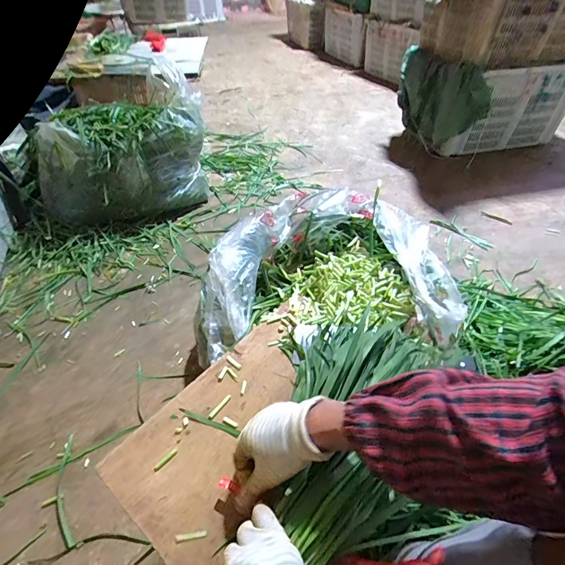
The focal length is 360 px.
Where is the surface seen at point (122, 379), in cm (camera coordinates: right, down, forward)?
(-38.2, 23.1, 86.6)

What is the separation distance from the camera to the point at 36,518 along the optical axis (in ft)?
2.110

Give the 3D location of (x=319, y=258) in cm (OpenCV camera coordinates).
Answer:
(7.9, -5.2, 77.5)

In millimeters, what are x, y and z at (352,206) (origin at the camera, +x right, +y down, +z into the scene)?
(151, -163, 781)

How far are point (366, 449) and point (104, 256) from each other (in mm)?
1099

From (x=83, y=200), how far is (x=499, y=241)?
1.421 meters

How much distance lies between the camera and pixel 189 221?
1.310 meters

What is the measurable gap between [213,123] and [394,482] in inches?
80.80

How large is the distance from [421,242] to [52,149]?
1156 mm

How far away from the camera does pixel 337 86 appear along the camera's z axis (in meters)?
2.422

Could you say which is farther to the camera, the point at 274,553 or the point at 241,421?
the point at 241,421

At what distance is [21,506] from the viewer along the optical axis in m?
0.657

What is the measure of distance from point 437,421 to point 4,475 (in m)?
0.818

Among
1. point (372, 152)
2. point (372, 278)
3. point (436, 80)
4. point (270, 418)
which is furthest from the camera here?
point (372, 152)

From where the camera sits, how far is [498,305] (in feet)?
3.183

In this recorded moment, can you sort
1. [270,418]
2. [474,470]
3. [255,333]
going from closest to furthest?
1. [474,470]
2. [270,418]
3. [255,333]

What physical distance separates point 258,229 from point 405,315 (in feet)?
1.151

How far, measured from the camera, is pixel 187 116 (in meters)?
1.240

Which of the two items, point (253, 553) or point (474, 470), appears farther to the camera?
point (253, 553)

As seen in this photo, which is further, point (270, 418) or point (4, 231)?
point (4, 231)

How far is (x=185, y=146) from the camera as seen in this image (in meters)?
1.254

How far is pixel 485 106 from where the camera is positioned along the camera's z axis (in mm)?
1467

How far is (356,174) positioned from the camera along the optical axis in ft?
5.208
